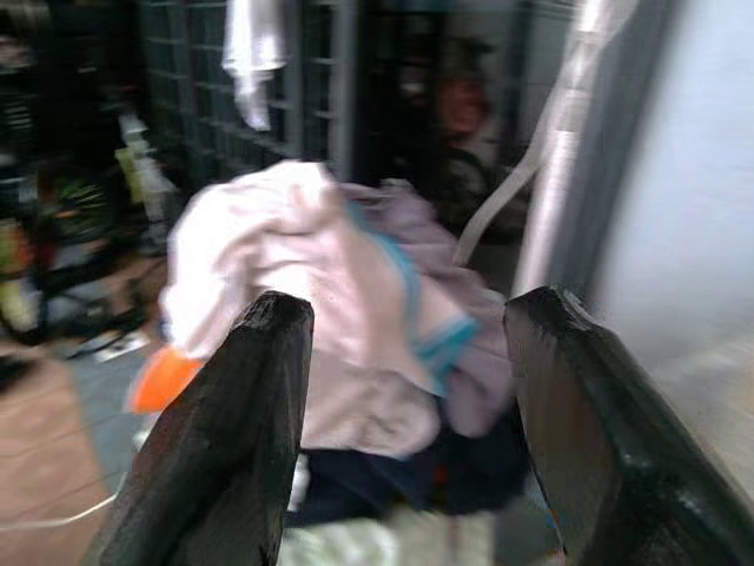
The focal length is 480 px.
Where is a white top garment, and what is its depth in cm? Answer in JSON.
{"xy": [276, 229], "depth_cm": 32.6}
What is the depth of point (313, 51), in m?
1.141
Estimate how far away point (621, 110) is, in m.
0.648
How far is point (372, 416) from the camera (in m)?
0.309
